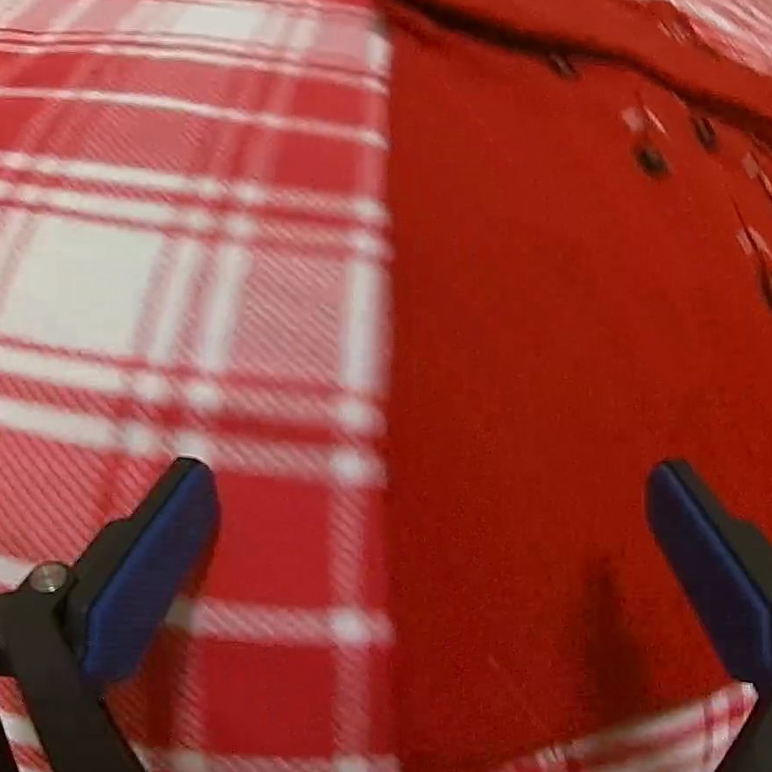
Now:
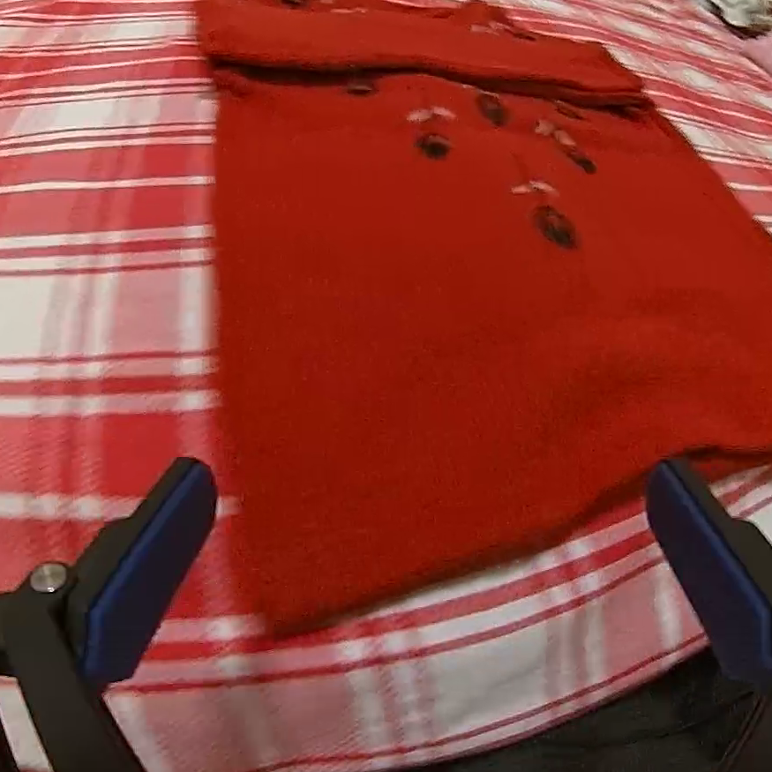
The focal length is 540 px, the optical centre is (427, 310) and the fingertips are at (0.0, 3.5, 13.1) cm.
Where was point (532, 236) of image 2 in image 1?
[754, 301]
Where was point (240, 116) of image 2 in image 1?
[422, 67]
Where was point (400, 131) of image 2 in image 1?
[612, 133]
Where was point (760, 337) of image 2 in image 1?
out of view
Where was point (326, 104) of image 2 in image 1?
[525, 78]
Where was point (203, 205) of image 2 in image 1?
[372, 171]
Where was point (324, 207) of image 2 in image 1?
[538, 210]
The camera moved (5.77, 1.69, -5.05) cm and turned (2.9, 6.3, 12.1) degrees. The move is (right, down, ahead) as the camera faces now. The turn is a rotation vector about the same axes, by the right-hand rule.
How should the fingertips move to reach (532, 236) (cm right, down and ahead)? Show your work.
In image 1: (754, 301)
Lens distortion: too large to triangulate
Depth ≈ 25.1 cm
Right of the camera = (x - centre x) * depth / focal length = (532 - 427) * 25.1 / 540 = 4.9 cm
Down from the camera = (y - centre y) * depth / focal length = (236 - 310) * 25.1 / 540 = -3.4 cm
From the fingertips = (right, down, depth) - fingertips = (4.9, -3.4, 25.1) - (0.0, 3.5, 13.1) = (4.9, -6.9, 12.0) cm
Would closing now pinch that exact spot? no
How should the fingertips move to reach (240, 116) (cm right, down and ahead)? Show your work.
In image 1: (422, 67)
Lens distortion: too large to triangulate
Depth ≈ 27.5 cm
Right of the camera ≈ -10.4 cm
Down from the camera ≈ -10.9 cm
From the fingertips = (right, down, depth) - fingertips = (-10.4, -10.9, 27.5) - (0.0, 3.5, 13.1) = (-10.4, -14.4, 14.4) cm
Would closing now pinch that exact spot? no
